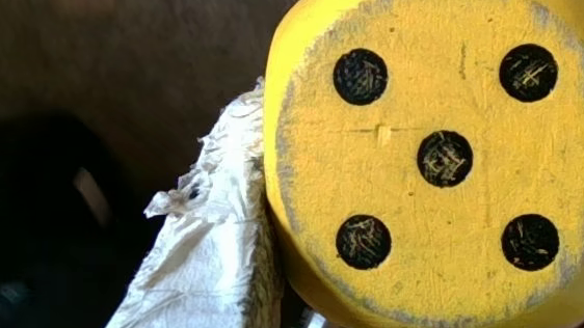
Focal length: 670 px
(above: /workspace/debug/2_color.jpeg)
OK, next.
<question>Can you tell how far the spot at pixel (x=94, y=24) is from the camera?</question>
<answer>Around 503 millimetres.</answer>
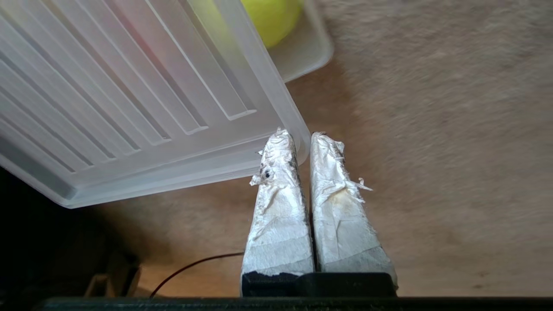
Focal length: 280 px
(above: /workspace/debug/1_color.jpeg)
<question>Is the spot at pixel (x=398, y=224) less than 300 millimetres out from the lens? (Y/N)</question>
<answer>N</answer>
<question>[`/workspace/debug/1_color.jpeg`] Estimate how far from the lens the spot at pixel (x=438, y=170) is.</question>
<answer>Looks like 330 millimetres.</answer>
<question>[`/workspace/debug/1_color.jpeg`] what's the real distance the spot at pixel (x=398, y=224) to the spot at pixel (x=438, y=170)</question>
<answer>150 millimetres</answer>
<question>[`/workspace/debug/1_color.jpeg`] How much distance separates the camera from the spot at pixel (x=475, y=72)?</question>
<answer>The camera is 229 millimetres from the spot at pixel (x=475, y=72).</answer>
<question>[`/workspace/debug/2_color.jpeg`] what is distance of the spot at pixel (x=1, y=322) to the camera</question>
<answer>Roughly 378 millimetres.</answer>
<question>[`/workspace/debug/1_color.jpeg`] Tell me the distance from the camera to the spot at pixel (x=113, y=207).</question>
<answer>530 millimetres or so.</answer>
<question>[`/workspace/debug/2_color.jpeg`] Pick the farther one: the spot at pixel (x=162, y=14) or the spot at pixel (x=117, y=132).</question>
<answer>The spot at pixel (x=117, y=132) is the more distant one.</answer>
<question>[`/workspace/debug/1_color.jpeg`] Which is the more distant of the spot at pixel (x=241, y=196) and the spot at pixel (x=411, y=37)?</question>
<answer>The spot at pixel (x=241, y=196), I'd say.</answer>
